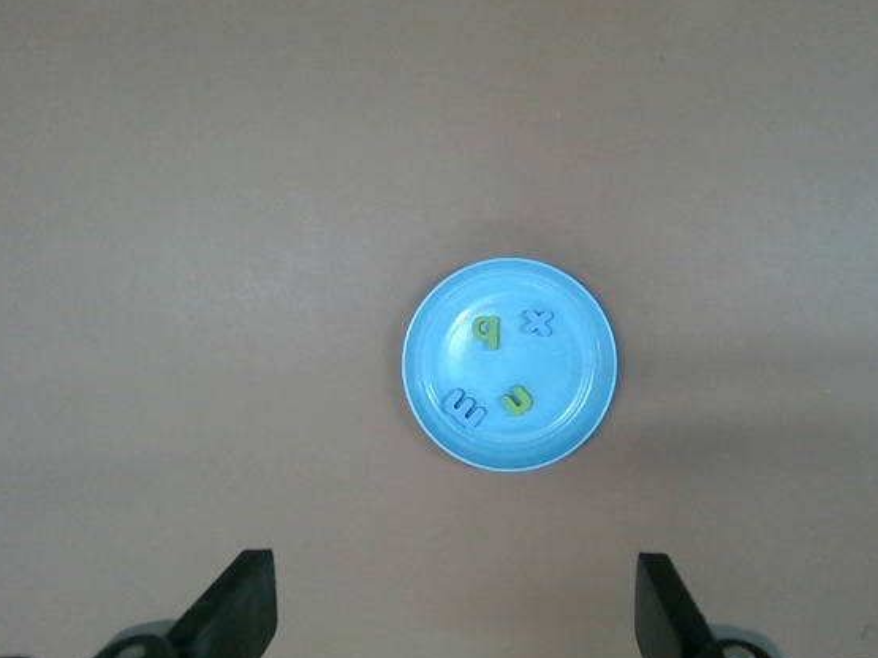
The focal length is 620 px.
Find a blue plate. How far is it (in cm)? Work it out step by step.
Pixel: (511, 364)
Edges: (402, 365), (617, 365)
Size in the image = 617 - 402 = 215 px
Actual size ≈ 20.1 cm
Distance = focal length * actual size / size in the image = 620 * 20.1 / 215 = 58.0 cm
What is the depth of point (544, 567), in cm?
61.1
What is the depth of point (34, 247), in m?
0.58
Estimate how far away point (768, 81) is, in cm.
57.9
